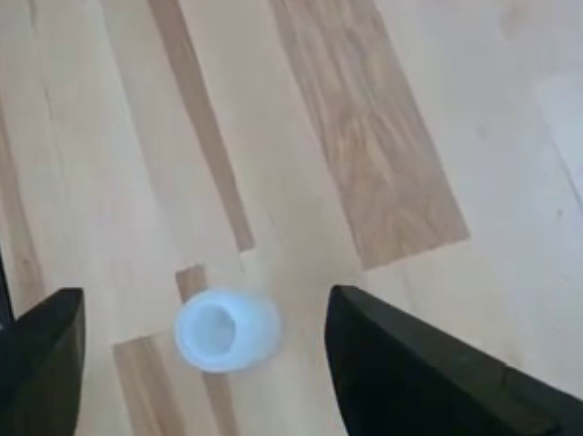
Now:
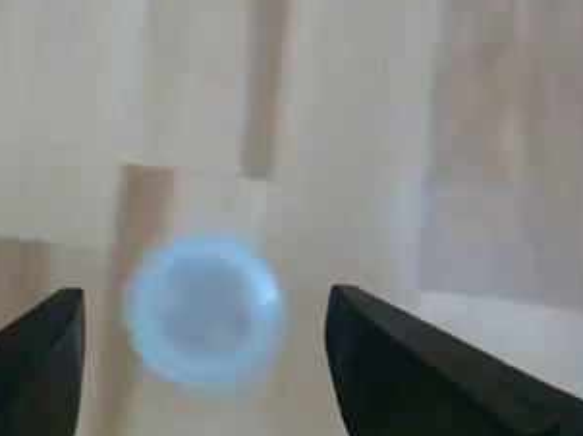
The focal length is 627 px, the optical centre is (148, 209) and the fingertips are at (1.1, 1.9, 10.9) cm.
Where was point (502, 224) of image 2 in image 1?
[396, 210]
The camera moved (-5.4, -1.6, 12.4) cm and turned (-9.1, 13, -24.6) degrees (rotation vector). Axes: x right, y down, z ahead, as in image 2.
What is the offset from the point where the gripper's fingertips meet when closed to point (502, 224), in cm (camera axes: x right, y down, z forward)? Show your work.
Match in image 1: (396, 210)
Lens distortion: small
Corrected for the turn = (396, 210) rotated by (9.1, -13, 24.6) degrees = (246, 184)
Parallax in x = 246 − 502 = -256 px
Pixels from centre = 246 − 148 = 98 px
Depth = (focal length × move right − pixels from centre × move ahead) / parallax = (627 × (-5.4) − 98 × 12.4) / (-256) = (-3385.8 − 1215.2) / (-256) = -4601 / (-256) = 18.0 cm
Right of the camera = (x − centre x) × depth / focal length = (502 − 148) × 18.0 / 627 = 10.2 cm
Down from the camera = (y − centre y) × depth / focal length = (224 − 209) × 18.0 / 627 = 0.4 cm
From the fingertips = (right, down, depth) − fingertips = (10.2, 0.4, 18.0) − (1.1, 1.9, 10.9) = (9.1, -1.5, 7.1) cm
Between the fingers? no
